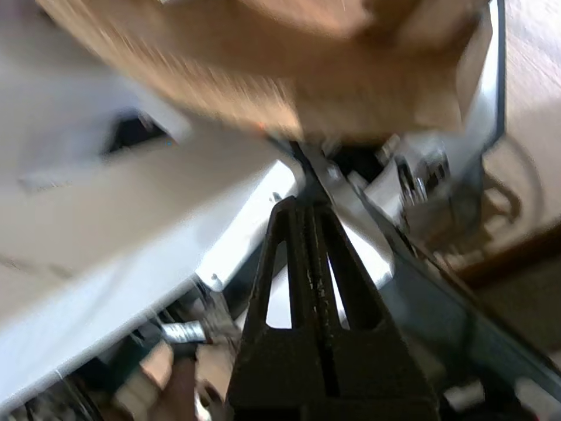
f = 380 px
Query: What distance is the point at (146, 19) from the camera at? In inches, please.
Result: About 6.9 in
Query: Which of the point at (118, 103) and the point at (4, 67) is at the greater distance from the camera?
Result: The point at (118, 103)
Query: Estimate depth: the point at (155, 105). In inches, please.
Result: About 10.3 in
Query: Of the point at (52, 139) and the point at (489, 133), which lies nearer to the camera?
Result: The point at (52, 139)
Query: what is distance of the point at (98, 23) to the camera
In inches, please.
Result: About 6.3 in
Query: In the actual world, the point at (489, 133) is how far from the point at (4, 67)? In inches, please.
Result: About 19.0 in
